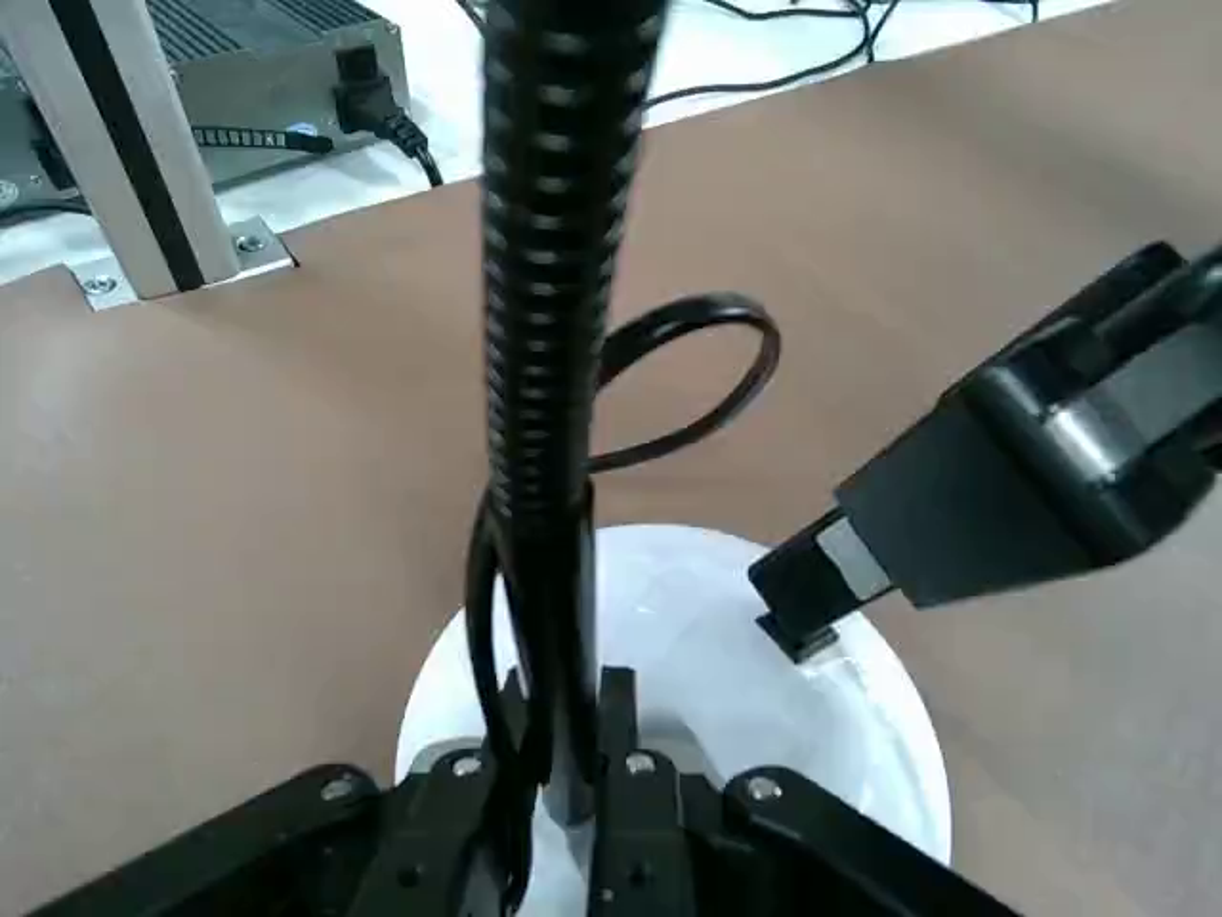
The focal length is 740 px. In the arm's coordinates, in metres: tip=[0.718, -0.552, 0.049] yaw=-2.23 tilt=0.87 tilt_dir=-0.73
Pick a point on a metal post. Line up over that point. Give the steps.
Metal post: pixel (113, 144)
Spot straight below the gripper: (575, 709)
Offset right in the picture ≈ -0.175 m
Offset up in the picture ≈ 0.191 m
Picture right, in the arm's axes = (cos(yaw), sin(yaw)) = (cos(-2.23), sin(-2.23)) = (-0.612, -0.790)
Picture up, in the arm's axes = (-sin(yaw), cos(yaw)) = (0.790, -0.612)
Move = offset right × picture right + offset up × picture up = -0.175 × (-0.612, -0.790) + 0.191 × (0.790, -0.612) = (0.258, 0.021) m
New position = tip + move = (0.718, -0.552) + (0.258, 0.021) = (0.976, -0.531) m
Length of the move = √(0.258² + 0.021²) = 0.259 m
Lined up before moving (within 0.02 m)? 0.259 ≥ 0.02, so no
